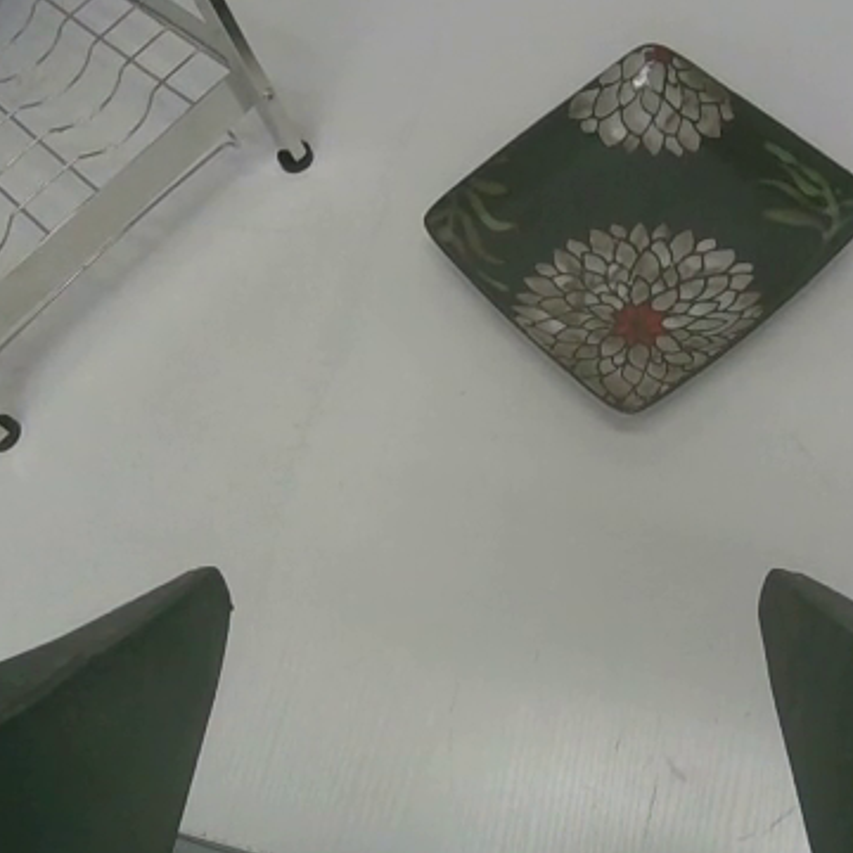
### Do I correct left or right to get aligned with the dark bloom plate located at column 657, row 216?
Right.

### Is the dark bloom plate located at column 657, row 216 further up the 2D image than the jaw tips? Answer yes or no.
Yes.

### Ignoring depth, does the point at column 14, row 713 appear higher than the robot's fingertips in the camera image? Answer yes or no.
No.

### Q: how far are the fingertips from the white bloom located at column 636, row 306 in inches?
Approx. 15.5 in.

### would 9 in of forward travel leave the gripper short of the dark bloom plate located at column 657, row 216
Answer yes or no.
Yes.

